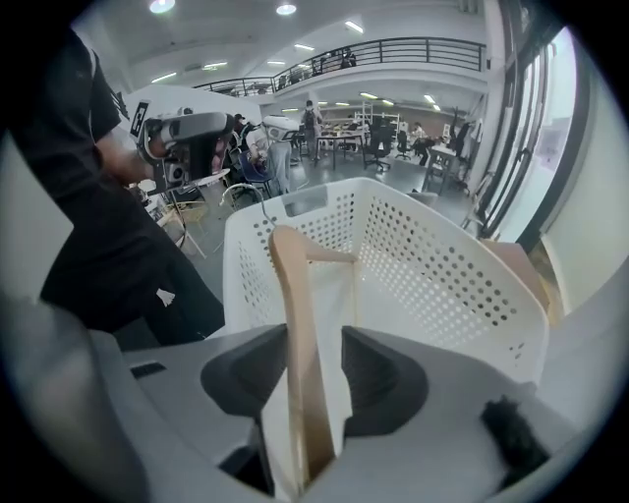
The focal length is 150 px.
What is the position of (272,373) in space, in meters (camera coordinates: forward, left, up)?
(0.077, 0.028, -0.078)

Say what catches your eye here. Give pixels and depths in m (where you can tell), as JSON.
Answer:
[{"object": "basket", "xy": [441, 275], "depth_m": 0.189}, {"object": "hanger", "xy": [296, 324]}]

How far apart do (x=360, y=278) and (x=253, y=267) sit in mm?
239

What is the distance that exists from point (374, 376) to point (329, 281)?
0.276 meters

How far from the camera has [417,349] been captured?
6.0cm

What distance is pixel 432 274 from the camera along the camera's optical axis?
203 millimetres

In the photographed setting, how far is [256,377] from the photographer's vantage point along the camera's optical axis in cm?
6.3

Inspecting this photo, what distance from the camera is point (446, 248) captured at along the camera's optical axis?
172 mm

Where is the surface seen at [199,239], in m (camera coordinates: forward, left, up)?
(1.809, 1.700, 0.178)

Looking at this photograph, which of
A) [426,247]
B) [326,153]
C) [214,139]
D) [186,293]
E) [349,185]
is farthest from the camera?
[326,153]

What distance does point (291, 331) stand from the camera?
98mm

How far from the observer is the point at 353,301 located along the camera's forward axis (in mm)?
310

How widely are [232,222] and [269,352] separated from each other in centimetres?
18.1

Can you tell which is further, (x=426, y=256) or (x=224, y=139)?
(x=426, y=256)

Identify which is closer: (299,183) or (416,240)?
(416,240)

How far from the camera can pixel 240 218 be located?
0.680ft

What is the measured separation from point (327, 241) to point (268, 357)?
0.258 meters

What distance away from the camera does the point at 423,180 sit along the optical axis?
2609 millimetres
